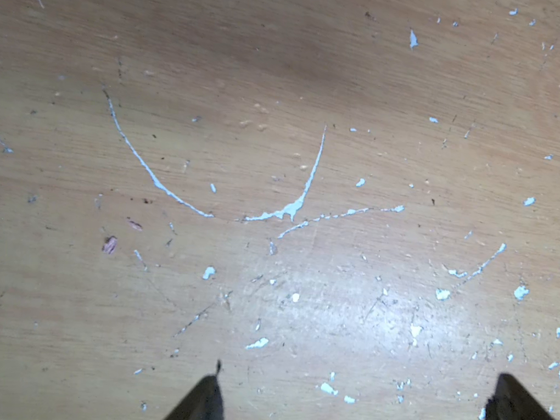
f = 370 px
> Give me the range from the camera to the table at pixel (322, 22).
About 16.8 centimeters
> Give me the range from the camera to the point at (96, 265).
About 20.0 centimeters
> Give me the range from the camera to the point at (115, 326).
About 20.9 centimeters
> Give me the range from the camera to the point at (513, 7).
About 16.2 centimeters
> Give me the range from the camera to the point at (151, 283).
About 20.3 centimeters
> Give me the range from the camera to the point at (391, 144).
About 18.2 centimeters
